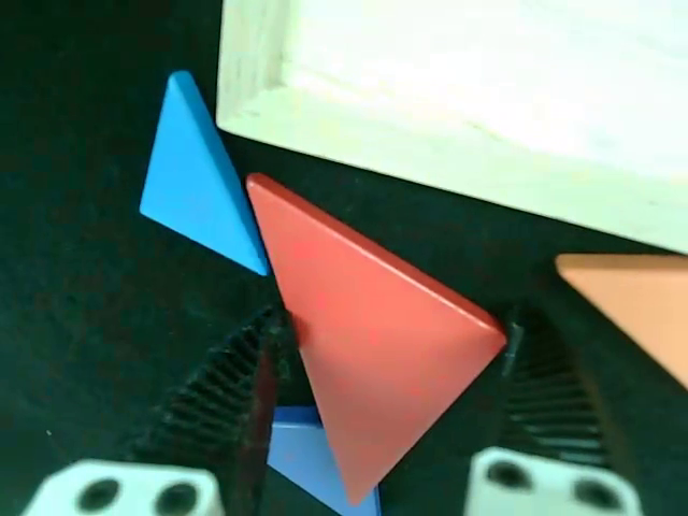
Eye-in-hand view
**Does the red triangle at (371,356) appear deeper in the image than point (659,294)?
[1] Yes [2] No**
1

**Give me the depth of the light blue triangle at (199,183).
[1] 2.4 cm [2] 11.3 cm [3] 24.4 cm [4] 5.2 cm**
2

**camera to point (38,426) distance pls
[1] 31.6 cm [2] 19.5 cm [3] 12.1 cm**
2

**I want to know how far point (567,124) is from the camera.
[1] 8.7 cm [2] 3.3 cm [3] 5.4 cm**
1

